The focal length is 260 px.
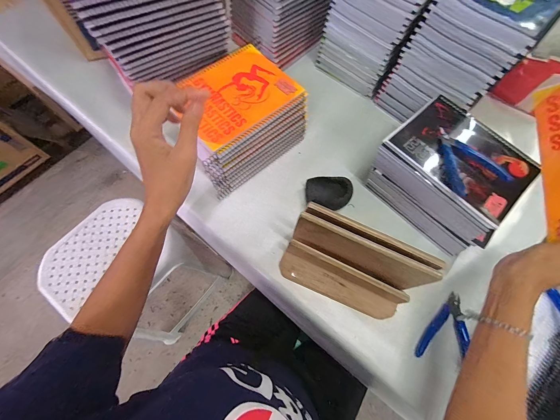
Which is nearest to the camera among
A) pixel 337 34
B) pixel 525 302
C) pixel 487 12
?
pixel 525 302

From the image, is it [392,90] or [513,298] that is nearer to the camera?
[513,298]

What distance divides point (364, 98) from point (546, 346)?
1.812ft

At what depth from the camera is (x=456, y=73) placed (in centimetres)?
43.7

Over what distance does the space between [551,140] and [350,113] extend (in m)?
0.333

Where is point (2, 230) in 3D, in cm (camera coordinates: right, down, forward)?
(-121.5, 9.1, 112.2)

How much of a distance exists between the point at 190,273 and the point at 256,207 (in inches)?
33.38

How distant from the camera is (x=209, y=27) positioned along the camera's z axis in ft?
1.456

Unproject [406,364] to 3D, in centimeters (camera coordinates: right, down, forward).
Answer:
(19.2, 23.5, 38.9)

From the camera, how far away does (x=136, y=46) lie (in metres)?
0.404

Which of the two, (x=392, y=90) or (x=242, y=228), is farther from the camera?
(x=392, y=90)

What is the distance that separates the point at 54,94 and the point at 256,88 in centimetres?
54.9

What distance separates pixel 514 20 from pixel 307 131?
13.32 inches

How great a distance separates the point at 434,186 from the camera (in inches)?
15.79

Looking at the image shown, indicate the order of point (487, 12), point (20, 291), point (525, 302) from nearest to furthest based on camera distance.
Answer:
point (525, 302) < point (487, 12) < point (20, 291)

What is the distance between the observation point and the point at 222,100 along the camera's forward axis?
427 mm

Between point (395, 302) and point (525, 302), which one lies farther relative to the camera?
point (395, 302)

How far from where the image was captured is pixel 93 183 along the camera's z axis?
131.7 centimetres

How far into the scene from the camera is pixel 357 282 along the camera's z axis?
422 millimetres

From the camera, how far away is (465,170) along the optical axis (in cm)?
39.0

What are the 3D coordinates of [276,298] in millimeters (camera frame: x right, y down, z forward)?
(-5, 153, 442)

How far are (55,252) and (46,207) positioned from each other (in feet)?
2.619

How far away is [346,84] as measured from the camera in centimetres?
60.2
